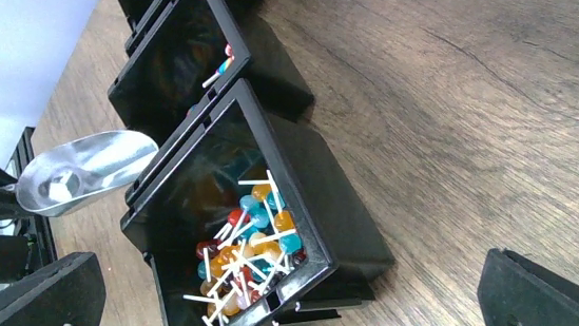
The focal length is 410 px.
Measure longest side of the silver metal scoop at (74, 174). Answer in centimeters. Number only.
11.5
